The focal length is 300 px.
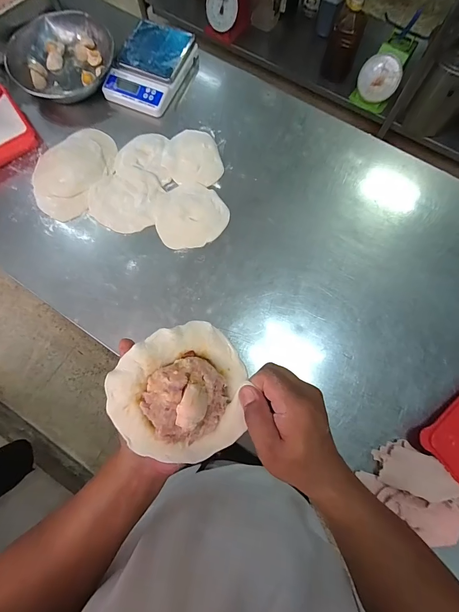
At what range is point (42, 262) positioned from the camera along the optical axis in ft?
2.080

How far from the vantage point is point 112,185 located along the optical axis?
65.3cm

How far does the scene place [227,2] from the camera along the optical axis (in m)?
1.530

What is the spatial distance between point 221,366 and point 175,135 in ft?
1.958

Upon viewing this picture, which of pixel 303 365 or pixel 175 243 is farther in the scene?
pixel 175 243

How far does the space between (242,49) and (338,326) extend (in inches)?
72.79

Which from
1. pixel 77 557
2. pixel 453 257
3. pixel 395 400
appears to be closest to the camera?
pixel 77 557

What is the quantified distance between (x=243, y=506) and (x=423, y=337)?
44.7 centimetres

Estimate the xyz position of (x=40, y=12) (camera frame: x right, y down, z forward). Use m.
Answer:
(-0.442, -0.685, 0.707)

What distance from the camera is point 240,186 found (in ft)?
2.164

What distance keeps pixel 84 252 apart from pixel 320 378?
535 millimetres

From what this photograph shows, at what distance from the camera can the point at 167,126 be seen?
0.701 m

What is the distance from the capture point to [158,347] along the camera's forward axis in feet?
0.951

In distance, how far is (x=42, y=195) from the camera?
2.134 ft

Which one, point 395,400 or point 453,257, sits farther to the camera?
point 453,257

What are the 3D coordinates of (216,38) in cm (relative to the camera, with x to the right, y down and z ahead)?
(-7.5, -151.1, 170.9)

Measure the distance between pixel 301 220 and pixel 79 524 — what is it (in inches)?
23.44

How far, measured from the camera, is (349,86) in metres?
1.532

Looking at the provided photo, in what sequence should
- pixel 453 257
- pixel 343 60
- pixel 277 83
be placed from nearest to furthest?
1. pixel 453 257
2. pixel 343 60
3. pixel 277 83

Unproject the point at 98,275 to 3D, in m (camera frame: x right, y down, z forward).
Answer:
(-0.269, -0.062, 0.619)

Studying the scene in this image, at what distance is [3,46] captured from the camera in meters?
0.701

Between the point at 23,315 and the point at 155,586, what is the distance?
1615 mm

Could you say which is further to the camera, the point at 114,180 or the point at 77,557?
the point at 114,180
